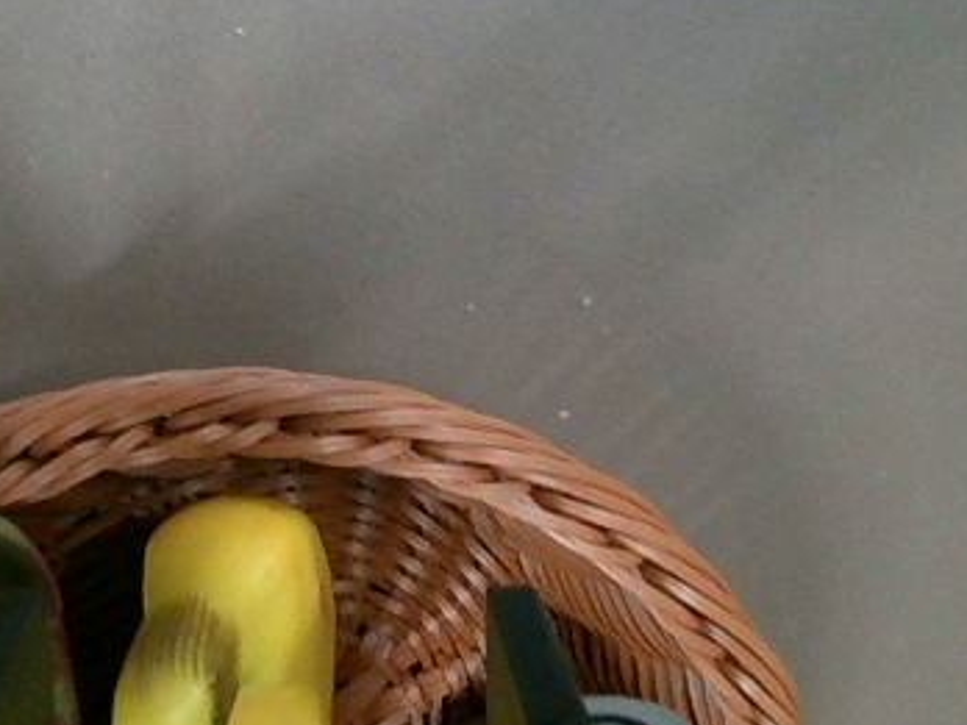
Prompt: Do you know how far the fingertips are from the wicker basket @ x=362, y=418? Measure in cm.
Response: 4.1

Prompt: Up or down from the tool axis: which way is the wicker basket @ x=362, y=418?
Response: up

